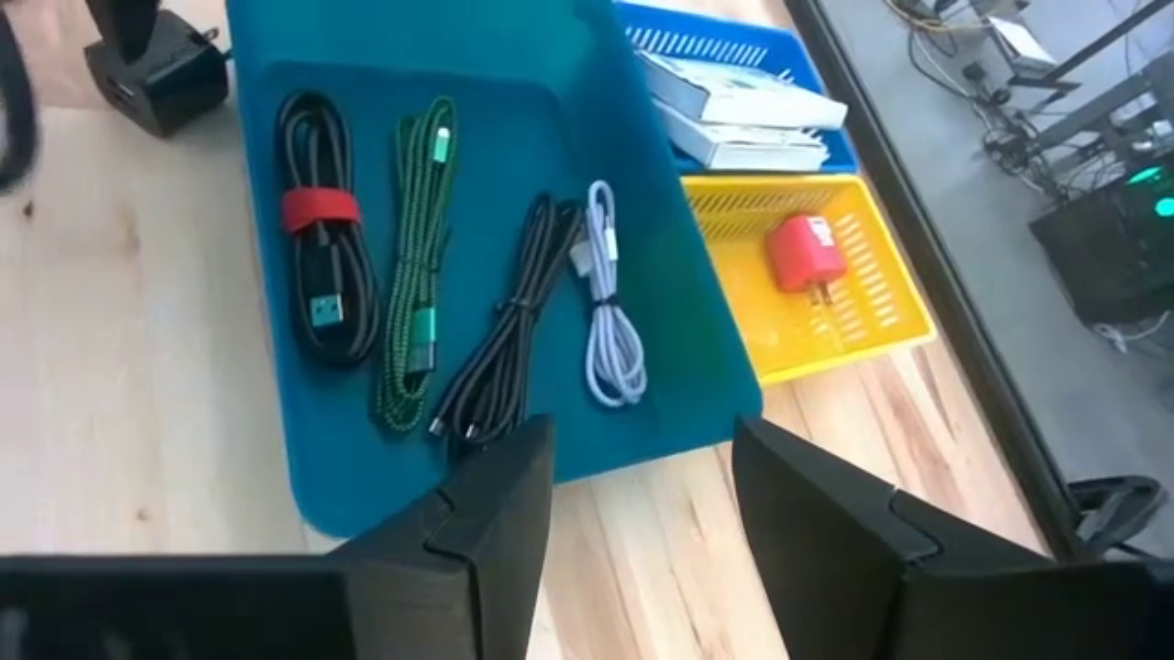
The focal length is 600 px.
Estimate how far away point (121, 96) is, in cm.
25.2
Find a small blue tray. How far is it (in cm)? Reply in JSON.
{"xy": [736, 37], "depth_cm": 40.2}
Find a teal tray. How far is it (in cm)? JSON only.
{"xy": [641, 314], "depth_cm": 32.8}
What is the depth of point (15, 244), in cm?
22.7
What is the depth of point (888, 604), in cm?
6.1
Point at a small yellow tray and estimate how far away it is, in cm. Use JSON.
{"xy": [863, 314], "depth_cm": 38.7}
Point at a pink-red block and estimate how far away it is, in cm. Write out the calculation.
Location: (804, 252)
Edge pixels: (790, 217), (821, 301)
Size in pixels = √((821 - 790)² + (301 - 217)²) = 90 px
Real size ≈ 6.1 cm
Depth = focal length × real size / size in pixels = 600 × 6.1 / 90 = 40.7 cm
